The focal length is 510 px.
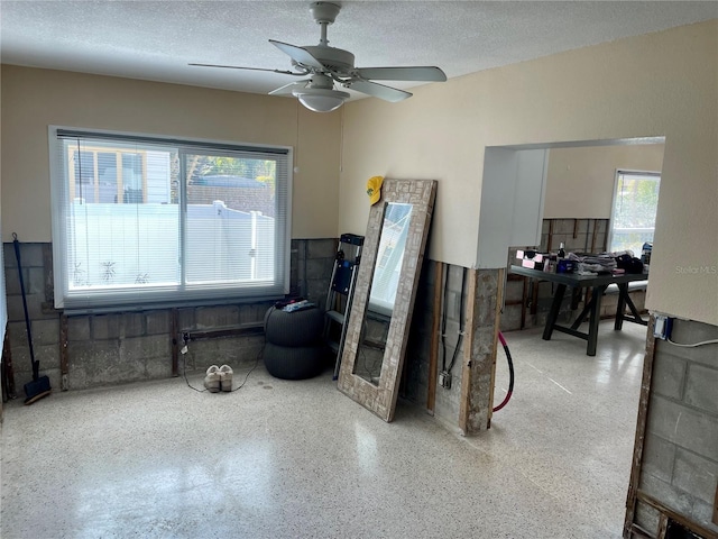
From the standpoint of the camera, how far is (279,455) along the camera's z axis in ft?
11.1

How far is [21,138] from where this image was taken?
389 centimetres

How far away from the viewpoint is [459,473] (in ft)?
10.7

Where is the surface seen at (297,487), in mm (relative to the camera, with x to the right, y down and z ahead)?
(-362, 1292, 3039)

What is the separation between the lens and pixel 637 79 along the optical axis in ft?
8.31

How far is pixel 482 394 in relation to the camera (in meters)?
3.77

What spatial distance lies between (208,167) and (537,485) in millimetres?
3618

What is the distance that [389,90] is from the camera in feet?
8.66

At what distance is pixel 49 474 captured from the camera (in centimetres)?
307

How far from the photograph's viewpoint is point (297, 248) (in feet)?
16.9

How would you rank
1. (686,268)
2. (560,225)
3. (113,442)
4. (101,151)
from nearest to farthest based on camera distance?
1. (686,268)
2. (113,442)
3. (101,151)
4. (560,225)

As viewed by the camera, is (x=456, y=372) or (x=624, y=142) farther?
(x=456, y=372)

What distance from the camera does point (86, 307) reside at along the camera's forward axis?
14.0 feet

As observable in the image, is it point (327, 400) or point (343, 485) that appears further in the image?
point (327, 400)

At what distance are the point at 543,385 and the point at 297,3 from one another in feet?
13.1

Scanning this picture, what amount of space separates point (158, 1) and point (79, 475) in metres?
2.67

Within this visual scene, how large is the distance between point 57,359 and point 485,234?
3.58 metres

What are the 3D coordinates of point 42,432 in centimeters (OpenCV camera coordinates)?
(-220, 113, 357)

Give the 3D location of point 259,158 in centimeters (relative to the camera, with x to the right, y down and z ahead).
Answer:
(-93, -104, 482)

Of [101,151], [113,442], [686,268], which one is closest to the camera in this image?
[686,268]

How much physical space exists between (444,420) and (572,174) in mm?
4386

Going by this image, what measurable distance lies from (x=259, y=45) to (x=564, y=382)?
404 cm
